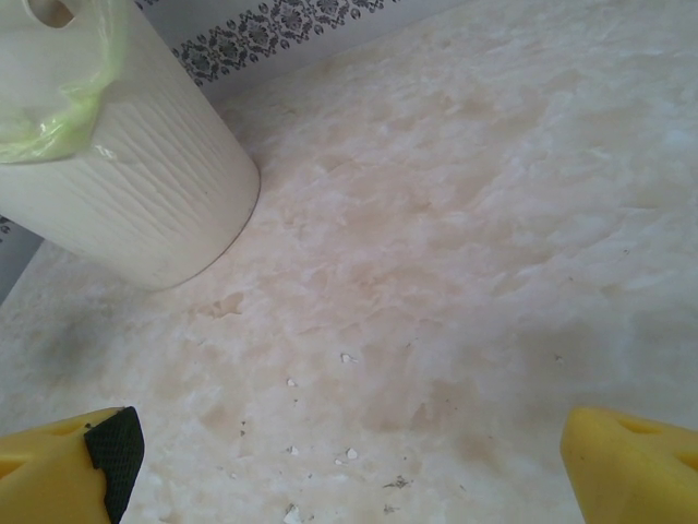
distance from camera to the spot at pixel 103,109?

34.7 cm.

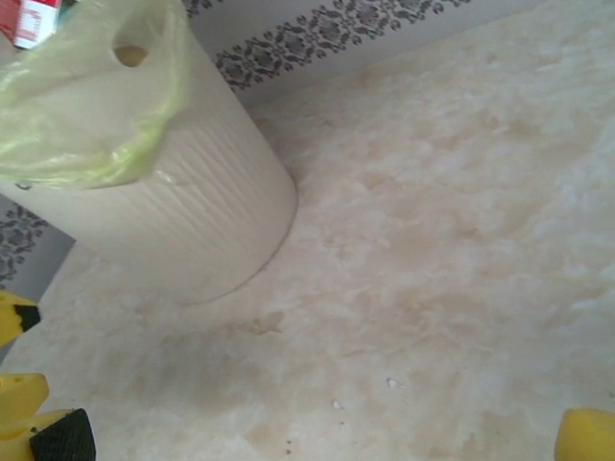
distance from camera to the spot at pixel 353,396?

38.4 cm.

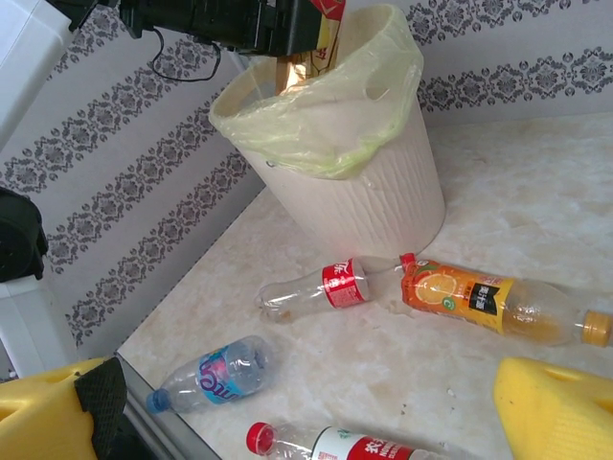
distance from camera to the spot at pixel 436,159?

69.6 cm.

